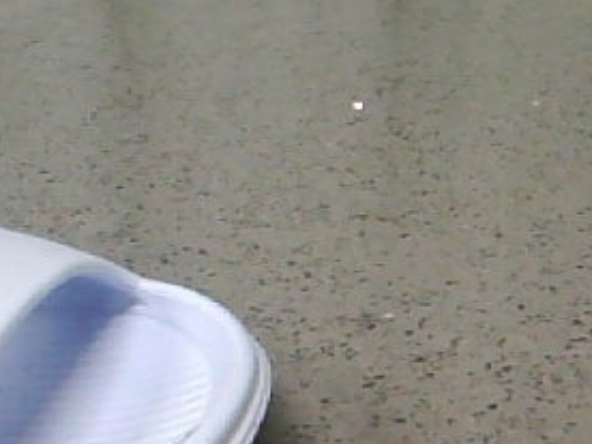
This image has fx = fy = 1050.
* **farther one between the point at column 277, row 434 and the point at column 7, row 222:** the point at column 7, row 222
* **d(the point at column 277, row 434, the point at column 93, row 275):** 0.056 metres
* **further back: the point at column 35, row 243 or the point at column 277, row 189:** the point at column 277, row 189
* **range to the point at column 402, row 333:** 0.276 metres
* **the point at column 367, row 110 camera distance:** 0.425 metres
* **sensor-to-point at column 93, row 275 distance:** 0.249 metres
